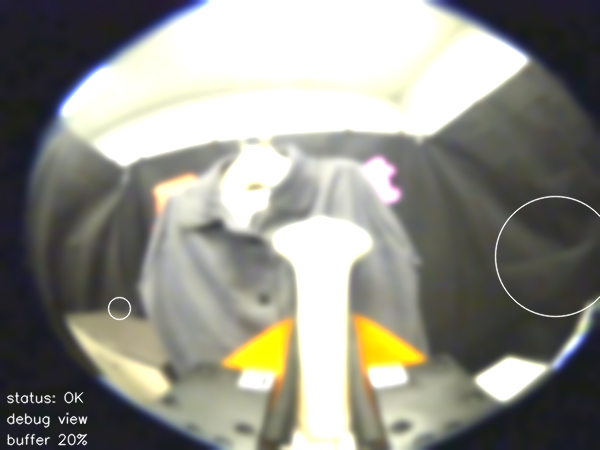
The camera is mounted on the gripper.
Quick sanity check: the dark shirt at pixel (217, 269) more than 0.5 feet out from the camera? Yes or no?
Yes
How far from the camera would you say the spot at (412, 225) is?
3 feet
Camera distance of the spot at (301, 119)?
6 feet
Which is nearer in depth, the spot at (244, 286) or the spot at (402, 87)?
The spot at (244, 286)
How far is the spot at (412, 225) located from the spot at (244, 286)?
3 feet
